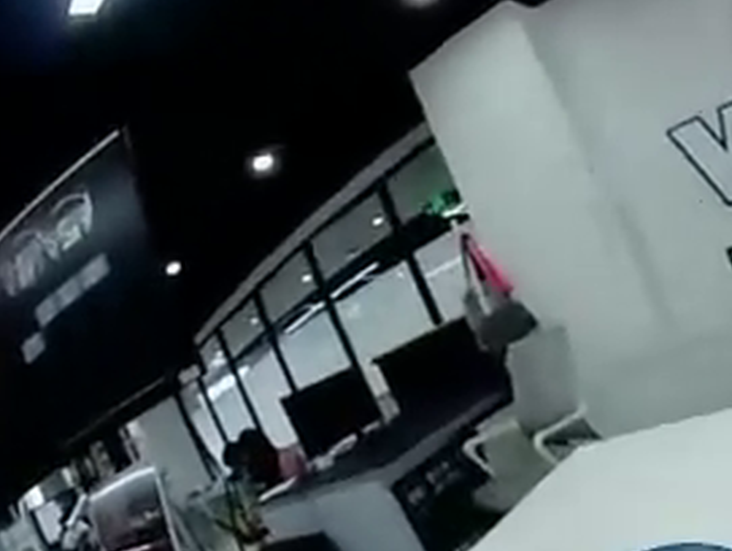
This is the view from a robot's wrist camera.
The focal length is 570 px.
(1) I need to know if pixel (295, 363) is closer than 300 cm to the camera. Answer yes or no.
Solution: No
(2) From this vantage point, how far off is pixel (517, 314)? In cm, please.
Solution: 267.8 cm
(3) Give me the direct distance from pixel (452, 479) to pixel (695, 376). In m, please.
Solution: 1.534 m
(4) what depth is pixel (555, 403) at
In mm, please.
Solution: 2219 mm
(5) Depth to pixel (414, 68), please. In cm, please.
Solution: 309.8 cm
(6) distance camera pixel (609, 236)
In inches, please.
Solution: 95.1 in
